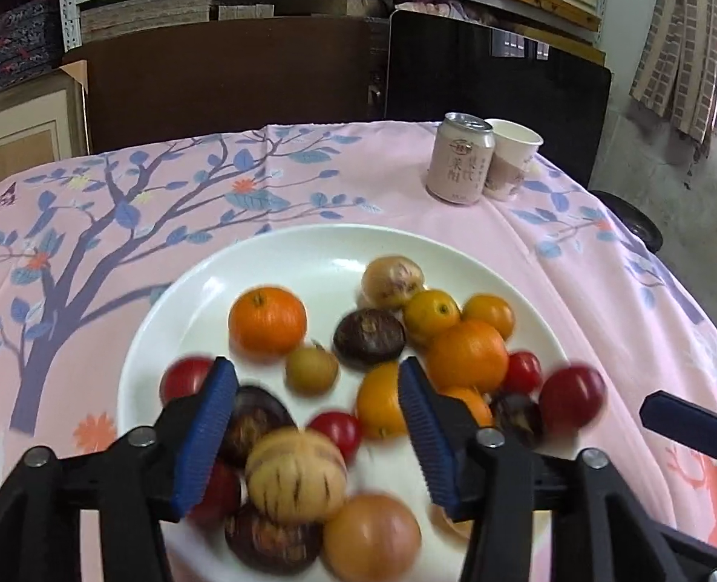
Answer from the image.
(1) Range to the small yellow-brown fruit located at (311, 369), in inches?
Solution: The depth is 7.6 inches.
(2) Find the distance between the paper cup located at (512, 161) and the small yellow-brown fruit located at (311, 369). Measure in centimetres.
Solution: About 33.2 centimetres apart.
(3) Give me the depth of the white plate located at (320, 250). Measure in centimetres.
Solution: Its depth is about 27.2 centimetres.
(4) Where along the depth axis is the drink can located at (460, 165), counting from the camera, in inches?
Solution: Depth: 14.3 inches.
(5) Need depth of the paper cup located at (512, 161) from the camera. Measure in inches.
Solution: About 14.9 inches.
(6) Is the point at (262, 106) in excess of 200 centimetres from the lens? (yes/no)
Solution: No.
